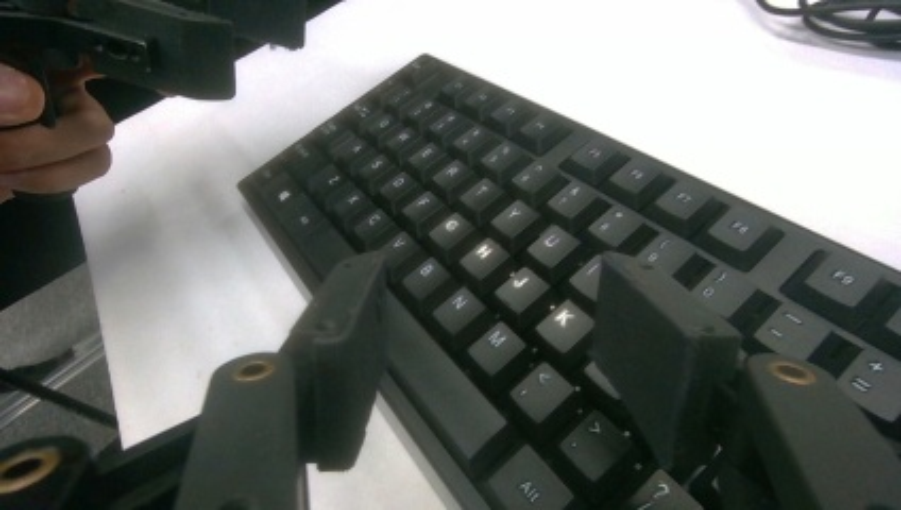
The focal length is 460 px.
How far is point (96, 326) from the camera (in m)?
1.14
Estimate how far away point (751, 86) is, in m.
0.21
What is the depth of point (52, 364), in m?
1.09
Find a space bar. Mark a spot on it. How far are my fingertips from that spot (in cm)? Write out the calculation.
Where the fingertips would meet: at (486, 281), depth ~ 11.2 cm
Space bar: at (470, 428), depth ~ 12.7 cm
Forward = object depth - fingertip depth = 12.7 - 11.2 = 1.5 cm
Right of the fingertips ~ -0.3 cm
Down from the fingertips ~ 4.1 cm
Total distance = sqrt(forward**2 + right**2 + down**2) = sqrt(1.5**2 + (-0.3)**2 + 4.1**2) = 4.4 cm
